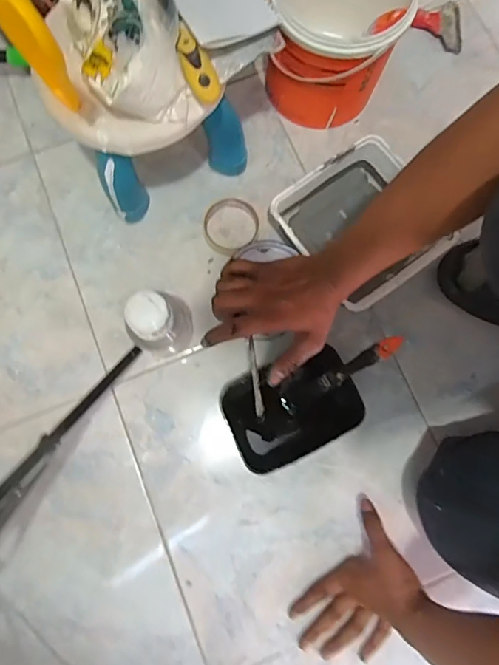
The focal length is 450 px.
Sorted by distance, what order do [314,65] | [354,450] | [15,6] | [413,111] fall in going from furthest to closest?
[413,111] > [354,450] > [314,65] > [15,6]

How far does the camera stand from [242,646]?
0.611 m

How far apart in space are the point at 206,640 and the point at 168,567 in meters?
0.098

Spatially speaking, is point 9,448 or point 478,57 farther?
point 478,57

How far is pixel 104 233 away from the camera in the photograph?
0.668m

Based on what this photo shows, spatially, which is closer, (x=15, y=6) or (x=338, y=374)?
(x=15, y=6)

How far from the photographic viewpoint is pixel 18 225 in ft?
2.170

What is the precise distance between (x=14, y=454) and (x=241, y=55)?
23.31 inches

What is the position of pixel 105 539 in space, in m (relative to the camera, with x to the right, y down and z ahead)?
(-0.193, 0.272, 0.620)

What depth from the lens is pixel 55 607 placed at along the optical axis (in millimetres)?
603

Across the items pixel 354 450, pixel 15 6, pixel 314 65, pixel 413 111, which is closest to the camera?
pixel 15 6

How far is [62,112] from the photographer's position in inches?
18.42

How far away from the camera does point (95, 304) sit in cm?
65.4

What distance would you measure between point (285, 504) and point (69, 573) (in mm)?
297

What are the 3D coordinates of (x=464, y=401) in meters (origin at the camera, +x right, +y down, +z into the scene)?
(0.298, 0.093, 0.661)

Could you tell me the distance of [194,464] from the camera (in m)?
0.633

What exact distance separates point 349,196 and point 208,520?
0.508 metres

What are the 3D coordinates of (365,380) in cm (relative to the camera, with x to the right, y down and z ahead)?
(16.5, 6.5, 67.1)

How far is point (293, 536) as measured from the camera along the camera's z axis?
63.2cm

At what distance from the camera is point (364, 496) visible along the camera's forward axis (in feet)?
2.089

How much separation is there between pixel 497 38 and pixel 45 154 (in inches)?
30.28

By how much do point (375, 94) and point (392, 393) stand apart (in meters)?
0.482
